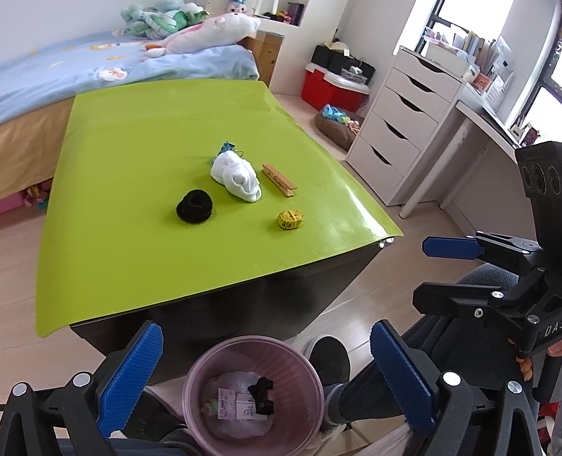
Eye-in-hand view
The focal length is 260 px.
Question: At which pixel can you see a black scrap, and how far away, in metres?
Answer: (262, 394), 0.439m

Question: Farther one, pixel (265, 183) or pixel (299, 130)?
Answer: Pixel (299, 130).

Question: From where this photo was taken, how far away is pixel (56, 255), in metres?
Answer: 0.186m.

